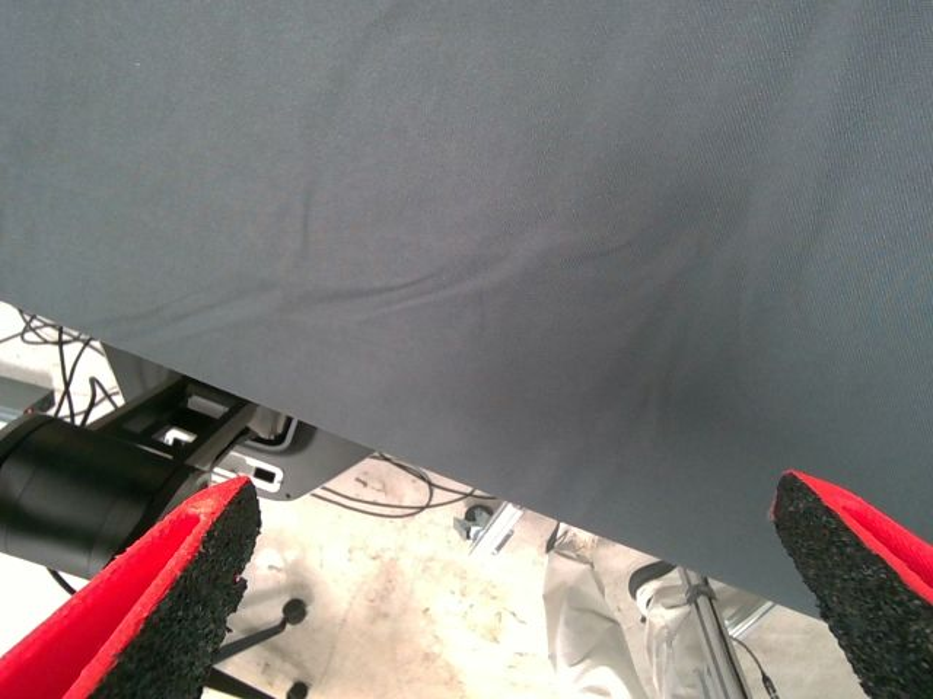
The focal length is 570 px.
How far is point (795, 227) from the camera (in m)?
0.21
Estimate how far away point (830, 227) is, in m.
0.21
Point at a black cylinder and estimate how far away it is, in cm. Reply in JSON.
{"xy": [82, 494], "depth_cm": 47.6}
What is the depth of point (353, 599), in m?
1.63
